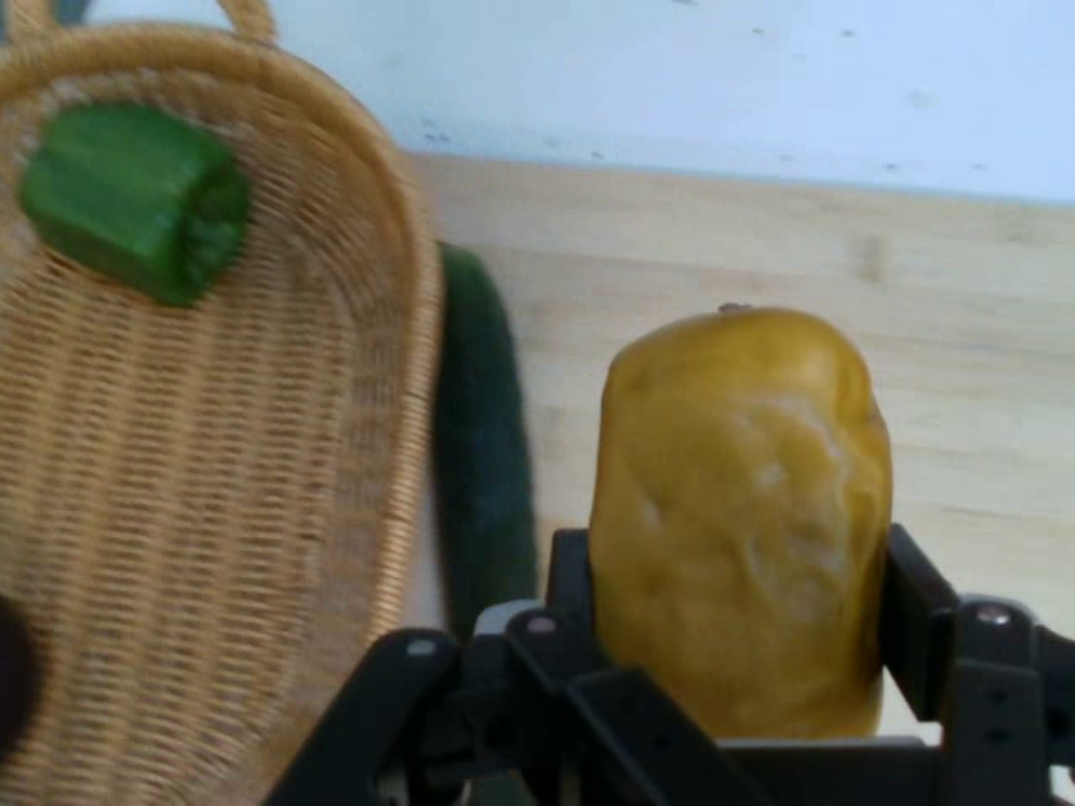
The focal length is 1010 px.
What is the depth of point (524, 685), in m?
0.128
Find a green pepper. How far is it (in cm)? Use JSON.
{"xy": [140, 200], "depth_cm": 39.3}
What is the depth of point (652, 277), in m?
0.445
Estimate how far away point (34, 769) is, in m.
0.384
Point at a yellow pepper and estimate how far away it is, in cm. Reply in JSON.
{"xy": [739, 512], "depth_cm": 15.2}
